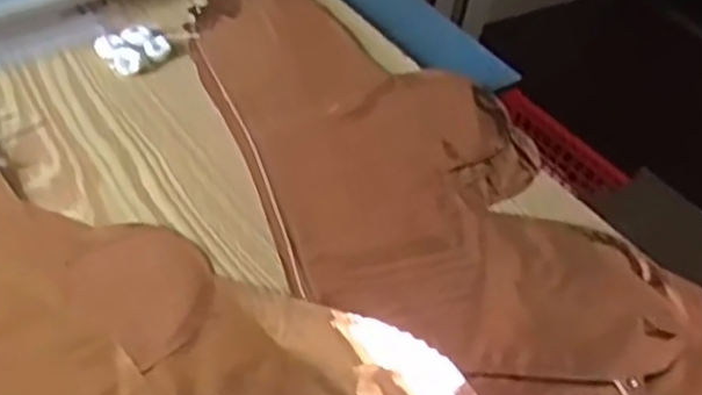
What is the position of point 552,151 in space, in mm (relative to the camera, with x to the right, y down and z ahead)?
(255, -58, 1055)

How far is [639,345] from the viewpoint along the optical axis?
492 millimetres

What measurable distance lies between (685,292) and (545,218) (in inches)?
3.68

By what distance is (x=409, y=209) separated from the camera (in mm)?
535

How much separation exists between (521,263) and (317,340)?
15.9cm

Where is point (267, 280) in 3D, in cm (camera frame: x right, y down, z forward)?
(-5.0, 4.9, 47.0)

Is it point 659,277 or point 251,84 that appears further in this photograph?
point 251,84

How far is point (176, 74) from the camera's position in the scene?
23.35 inches

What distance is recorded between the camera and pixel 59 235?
0.466 m

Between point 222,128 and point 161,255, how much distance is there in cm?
12.6

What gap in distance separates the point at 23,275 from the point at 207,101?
19.6cm

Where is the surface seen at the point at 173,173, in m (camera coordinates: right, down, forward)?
(-0.119, -0.016, 0.524)

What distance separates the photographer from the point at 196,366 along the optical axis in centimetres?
42.2

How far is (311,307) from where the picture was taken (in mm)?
457

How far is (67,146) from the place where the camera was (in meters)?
0.524

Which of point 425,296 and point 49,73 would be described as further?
point 49,73

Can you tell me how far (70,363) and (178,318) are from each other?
0.064 m

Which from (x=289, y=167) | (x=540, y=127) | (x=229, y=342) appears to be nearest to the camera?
(x=229, y=342)

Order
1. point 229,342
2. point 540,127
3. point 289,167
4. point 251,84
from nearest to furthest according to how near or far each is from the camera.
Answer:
point 229,342, point 289,167, point 251,84, point 540,127

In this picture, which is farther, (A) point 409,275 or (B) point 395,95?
(B) point 395,95

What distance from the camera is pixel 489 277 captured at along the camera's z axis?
51.9cm

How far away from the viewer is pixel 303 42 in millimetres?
640

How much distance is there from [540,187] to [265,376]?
0.250 m
